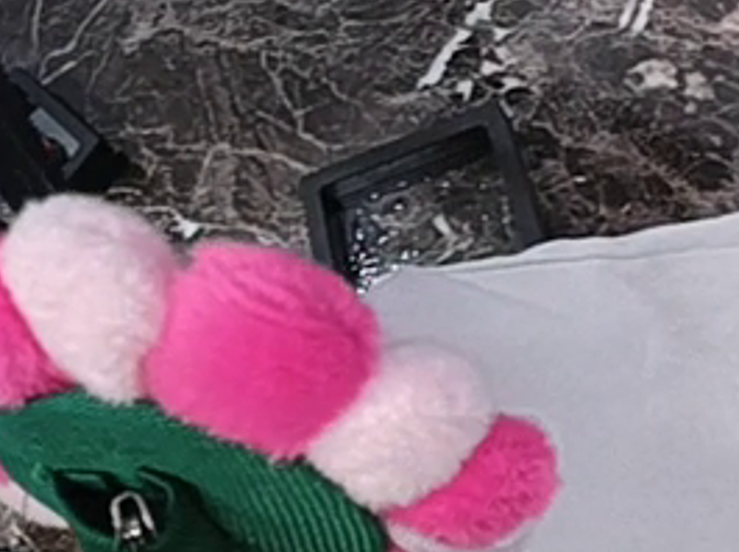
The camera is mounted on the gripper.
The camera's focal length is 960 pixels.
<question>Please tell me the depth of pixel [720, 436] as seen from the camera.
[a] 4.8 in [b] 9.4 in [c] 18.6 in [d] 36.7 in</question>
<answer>b</answer>
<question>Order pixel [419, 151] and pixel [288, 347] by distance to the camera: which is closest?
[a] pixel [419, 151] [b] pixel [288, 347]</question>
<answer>b</answer>
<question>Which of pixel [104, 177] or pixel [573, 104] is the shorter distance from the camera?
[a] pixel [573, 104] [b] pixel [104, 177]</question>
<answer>a</answer>
